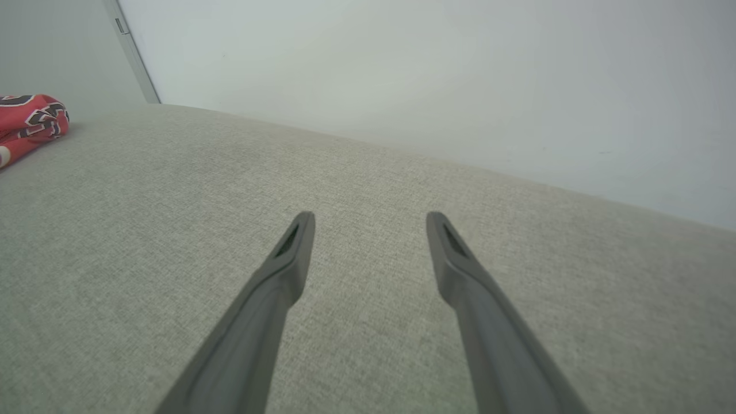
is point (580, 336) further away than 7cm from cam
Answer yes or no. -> Yes
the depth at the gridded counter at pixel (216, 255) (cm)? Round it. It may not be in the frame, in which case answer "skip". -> skip
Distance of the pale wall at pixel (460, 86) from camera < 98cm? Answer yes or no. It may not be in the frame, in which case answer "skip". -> Yes
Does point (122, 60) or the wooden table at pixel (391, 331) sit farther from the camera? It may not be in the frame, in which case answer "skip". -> skip
